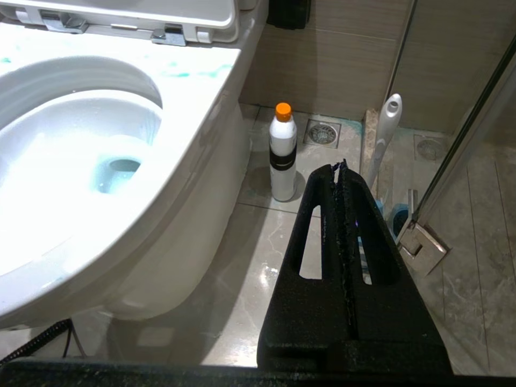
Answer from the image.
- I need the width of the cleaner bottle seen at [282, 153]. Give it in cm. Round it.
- 6 centimetres
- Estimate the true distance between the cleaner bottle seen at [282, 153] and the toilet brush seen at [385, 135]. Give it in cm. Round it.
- Approximately 30 centimetres.
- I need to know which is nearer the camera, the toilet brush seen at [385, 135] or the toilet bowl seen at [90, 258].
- The toilet bowl, by the look of it.
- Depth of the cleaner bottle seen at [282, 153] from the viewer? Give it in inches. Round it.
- Around 29 inches.
